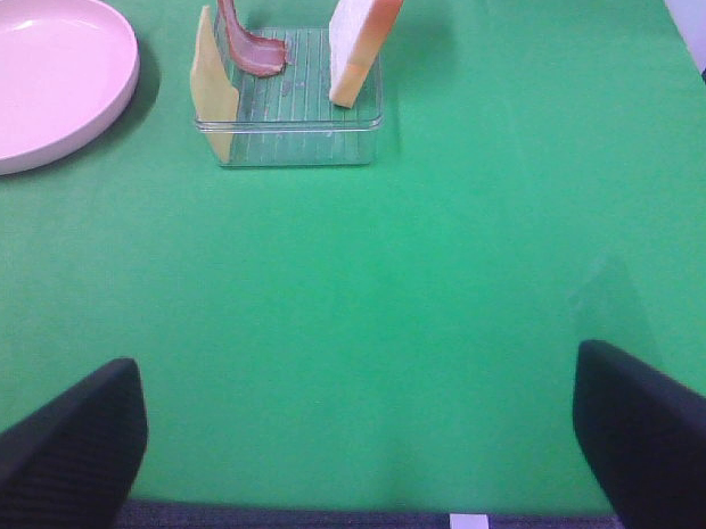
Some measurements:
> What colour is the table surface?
The table surface is green.
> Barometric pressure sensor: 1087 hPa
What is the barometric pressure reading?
1087 hPa
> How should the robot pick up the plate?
Grip it gently by the rim and keep it level while lifting.
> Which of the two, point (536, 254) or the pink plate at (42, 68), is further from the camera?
The pink plate at (42, 68).
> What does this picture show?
A green tabletop seen from above, with a pale pink plate at the upper left and a clear container holding a few items near the top, and dark gripper fingers at the lower left and right.
